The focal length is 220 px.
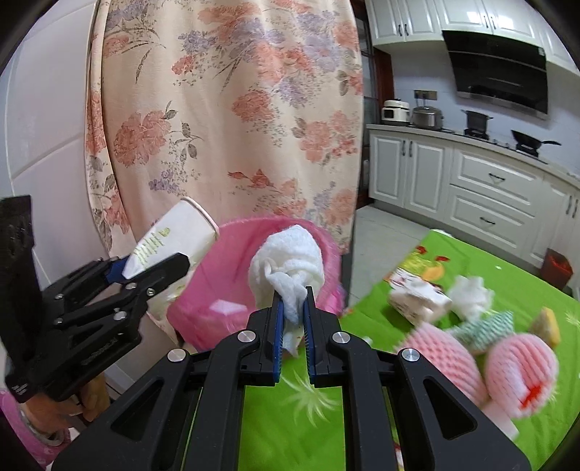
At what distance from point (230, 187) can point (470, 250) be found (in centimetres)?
53.0

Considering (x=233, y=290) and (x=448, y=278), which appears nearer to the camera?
(x=448, y=278)

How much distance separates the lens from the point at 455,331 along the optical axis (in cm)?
19.6

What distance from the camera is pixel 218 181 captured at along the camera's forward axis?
0.438 metres

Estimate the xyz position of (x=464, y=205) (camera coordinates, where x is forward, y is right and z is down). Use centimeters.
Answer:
(125.8, 125.9, -24.5)

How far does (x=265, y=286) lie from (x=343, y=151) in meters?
0.562

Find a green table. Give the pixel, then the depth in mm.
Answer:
(297, 409), 179 mm

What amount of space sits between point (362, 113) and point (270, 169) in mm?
359

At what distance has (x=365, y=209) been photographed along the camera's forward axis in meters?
2.053

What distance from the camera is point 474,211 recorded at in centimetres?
119.8

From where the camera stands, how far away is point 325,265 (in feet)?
0.864

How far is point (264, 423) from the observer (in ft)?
0.546

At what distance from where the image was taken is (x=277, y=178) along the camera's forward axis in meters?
0.458

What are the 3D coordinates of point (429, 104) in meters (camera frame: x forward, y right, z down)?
(1.537, 1.310, -1.285)

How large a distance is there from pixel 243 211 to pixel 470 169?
1.547 m

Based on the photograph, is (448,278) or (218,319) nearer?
(218,319)

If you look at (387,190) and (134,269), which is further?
(387,190)

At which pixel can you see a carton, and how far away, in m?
(417, 295), 0.234 m

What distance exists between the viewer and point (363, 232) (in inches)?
66.43
